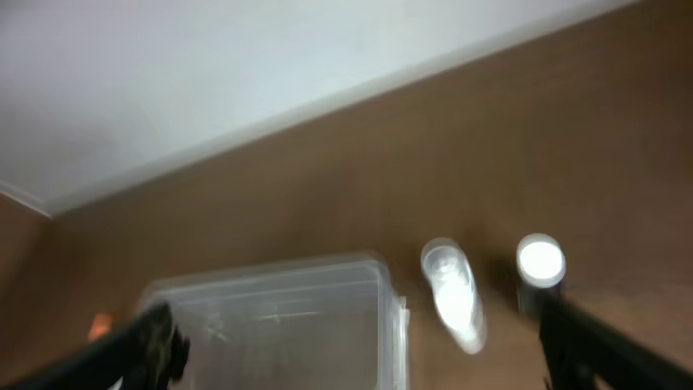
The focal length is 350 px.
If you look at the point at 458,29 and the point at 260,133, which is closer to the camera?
the point at 458,29

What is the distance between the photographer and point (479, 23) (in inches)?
21.59

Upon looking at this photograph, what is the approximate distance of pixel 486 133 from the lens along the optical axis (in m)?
0.474

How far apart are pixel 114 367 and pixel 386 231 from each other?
39.9cm

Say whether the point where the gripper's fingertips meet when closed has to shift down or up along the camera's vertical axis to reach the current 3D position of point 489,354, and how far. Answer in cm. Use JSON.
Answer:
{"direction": "down", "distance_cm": 11.8}

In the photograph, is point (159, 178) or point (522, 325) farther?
point (159, 178)

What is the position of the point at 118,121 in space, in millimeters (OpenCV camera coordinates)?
(-457, -146, 708)

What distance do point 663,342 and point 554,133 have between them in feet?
0.801

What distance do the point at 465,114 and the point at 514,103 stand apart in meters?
0.066

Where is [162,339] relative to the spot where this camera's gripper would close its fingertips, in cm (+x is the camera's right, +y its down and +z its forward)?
(-4.6, 0.2, -0.6)

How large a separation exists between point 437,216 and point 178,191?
1.759 feet

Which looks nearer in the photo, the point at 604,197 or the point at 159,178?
the point at 604,197

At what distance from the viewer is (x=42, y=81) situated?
632 millimetres

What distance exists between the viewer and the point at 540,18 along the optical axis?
53.7 cm

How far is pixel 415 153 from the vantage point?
509 mm

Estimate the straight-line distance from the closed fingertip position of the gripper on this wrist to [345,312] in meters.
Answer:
0.339

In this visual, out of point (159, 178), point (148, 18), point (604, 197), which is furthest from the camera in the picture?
point (159, 178)

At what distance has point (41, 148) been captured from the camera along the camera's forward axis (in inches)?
30.23

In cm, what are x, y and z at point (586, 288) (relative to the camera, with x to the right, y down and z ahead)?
(22.9, 8.9, 32.8)

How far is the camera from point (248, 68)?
0.616 meters

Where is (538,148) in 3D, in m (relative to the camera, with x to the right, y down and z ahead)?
(0.240, -0.055, 0.429)

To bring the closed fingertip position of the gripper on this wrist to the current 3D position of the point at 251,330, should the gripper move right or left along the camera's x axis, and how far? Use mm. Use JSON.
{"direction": "left", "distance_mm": 120}

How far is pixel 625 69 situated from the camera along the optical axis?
17.28 inches

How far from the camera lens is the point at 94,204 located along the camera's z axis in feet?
2.770

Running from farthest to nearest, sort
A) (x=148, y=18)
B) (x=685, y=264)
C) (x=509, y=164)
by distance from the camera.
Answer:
1. (x=148, y=18)
2. (x=509, y=164)
3. (x=685, y=264)

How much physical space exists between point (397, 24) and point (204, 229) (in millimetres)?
471

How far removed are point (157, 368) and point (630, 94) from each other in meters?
0.537
